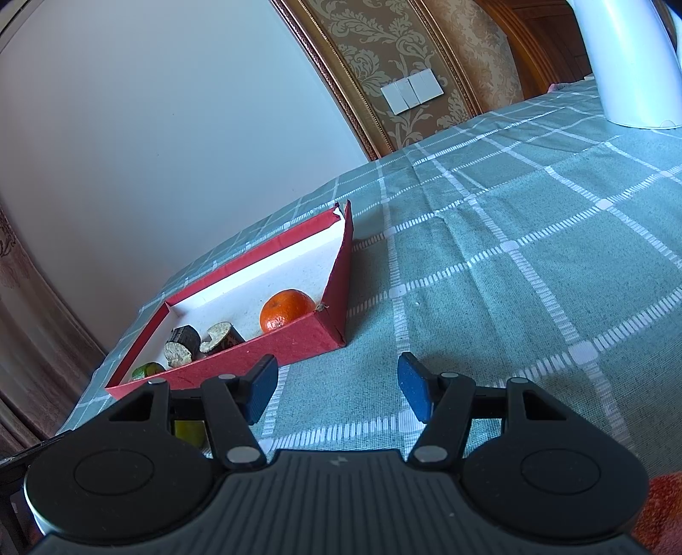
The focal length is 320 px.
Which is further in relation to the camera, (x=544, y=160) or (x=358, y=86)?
(x=358, y=86)

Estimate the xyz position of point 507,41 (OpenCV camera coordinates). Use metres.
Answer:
(0.563, -0.805, 0.710)

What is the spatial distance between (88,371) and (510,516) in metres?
1.388

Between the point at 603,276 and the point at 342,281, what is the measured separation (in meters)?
0.188

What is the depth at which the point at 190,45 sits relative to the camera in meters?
0.680

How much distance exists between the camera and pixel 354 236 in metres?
0.361

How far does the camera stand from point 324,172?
909 millimetres

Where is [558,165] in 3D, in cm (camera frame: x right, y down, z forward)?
(22.5, -12.2, 25.2)

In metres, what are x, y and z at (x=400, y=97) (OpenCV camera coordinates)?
(0.178, -0.527, 0.778)

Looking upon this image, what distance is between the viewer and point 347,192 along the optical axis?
0.532 metres

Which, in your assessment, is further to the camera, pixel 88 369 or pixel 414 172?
pixel 88 369

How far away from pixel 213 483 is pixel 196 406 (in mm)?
43

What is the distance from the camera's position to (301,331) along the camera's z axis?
0.675 ft

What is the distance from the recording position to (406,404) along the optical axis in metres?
0.150

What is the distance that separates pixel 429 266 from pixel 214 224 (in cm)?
84.9

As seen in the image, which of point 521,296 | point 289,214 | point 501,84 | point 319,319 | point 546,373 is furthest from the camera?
point 501,84

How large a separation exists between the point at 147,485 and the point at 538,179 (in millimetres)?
339

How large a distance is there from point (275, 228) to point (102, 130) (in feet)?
2.610

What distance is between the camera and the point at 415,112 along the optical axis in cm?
80.3

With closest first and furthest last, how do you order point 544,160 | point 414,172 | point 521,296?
point 521,296 < point 544,160 < point 414,172

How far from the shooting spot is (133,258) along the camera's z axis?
0.935 metres

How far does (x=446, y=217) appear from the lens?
285 millimetres

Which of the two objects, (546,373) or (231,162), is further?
(231,162)
